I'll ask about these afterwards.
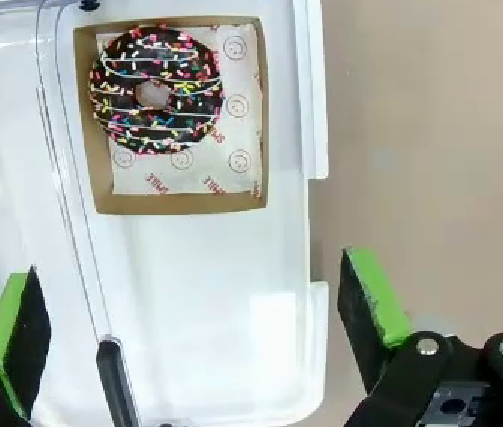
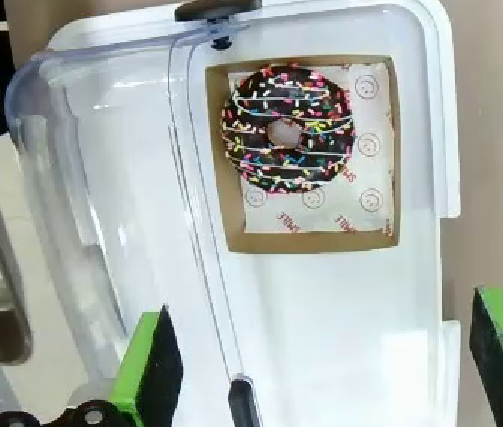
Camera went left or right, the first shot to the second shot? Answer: left
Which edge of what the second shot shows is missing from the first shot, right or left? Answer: left
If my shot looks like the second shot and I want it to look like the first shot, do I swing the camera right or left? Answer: right
